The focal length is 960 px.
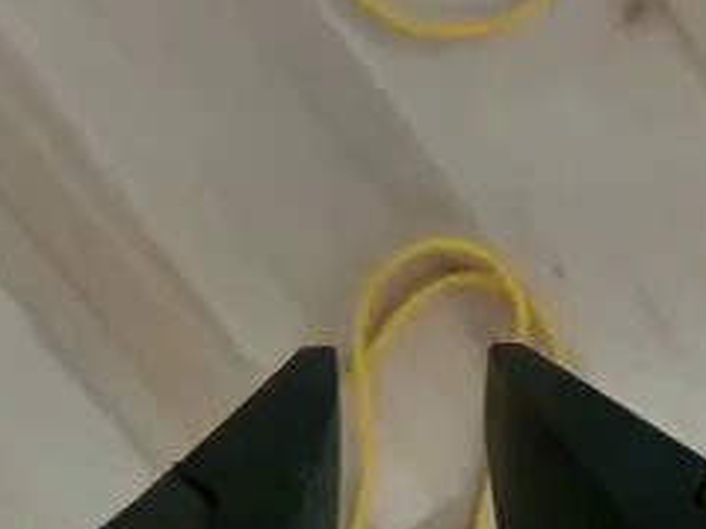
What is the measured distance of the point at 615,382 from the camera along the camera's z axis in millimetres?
163

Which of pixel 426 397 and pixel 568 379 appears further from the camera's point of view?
pixel 426 397

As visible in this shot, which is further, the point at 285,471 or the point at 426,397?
the point at 426,397

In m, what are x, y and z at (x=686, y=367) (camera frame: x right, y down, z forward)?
(0.056, 0.017, 0.162)

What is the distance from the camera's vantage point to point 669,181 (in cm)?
15.7

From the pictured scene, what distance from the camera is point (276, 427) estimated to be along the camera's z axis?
0.273 ft

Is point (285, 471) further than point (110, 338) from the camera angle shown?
No

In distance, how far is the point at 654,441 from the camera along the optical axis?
0.08 meters

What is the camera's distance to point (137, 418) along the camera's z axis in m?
0.16

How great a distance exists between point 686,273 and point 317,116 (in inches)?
2.60

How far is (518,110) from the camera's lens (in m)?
0.15

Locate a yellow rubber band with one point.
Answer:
[432, 314]

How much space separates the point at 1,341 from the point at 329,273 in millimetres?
57

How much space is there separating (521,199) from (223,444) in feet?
0.30

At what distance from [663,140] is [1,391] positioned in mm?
118

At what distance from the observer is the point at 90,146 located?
156 mm

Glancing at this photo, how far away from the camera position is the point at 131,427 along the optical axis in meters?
0.16

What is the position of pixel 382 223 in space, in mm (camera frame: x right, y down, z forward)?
(5, -7, 158)
